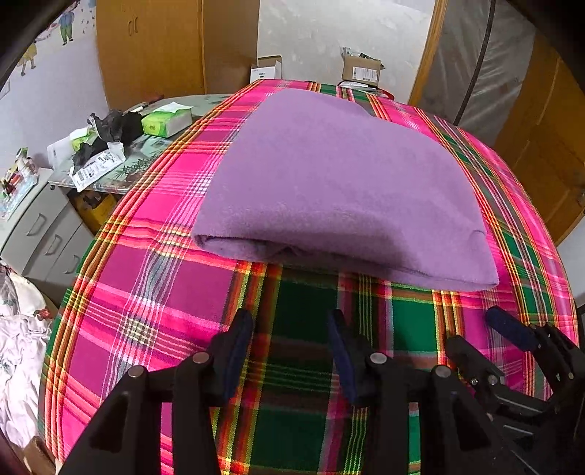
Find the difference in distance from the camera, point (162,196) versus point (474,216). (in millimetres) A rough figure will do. The depth offset of point (162,196) relative to point (474,216) is 49 mm.
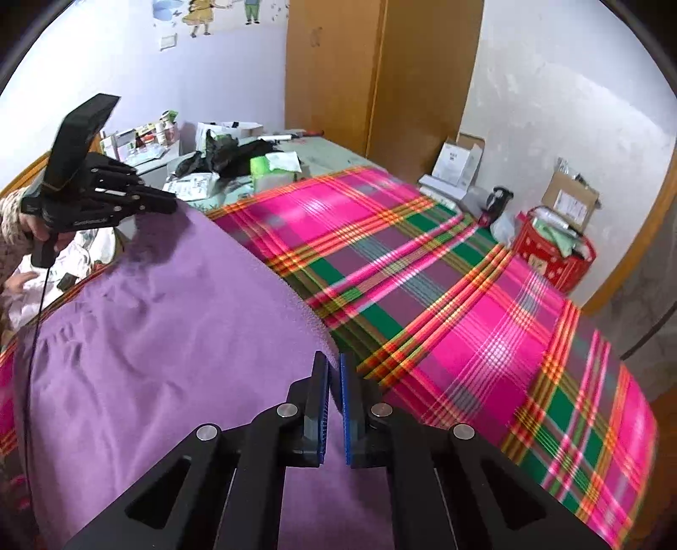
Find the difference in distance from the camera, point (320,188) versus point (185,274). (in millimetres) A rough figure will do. The depth offset of point (320,188) relative to point (185,274) is 152 mm.
